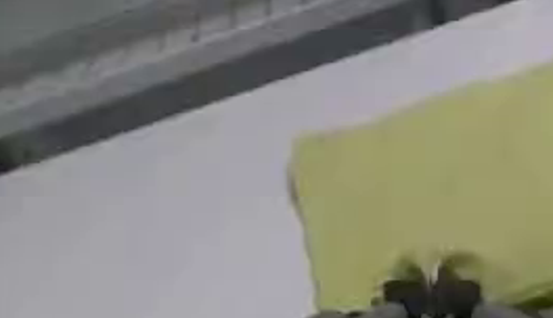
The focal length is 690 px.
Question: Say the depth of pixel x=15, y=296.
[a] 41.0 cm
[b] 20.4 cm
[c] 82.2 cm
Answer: a

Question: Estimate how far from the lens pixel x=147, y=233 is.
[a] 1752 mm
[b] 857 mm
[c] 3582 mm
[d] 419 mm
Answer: d

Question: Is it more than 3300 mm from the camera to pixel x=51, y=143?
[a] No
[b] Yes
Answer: a

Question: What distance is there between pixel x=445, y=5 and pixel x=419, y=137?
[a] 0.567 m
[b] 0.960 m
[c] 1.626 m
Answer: b

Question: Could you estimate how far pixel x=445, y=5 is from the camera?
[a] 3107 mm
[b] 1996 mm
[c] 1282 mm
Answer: c

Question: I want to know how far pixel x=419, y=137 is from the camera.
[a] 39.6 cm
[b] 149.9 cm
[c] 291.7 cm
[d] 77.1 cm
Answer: a

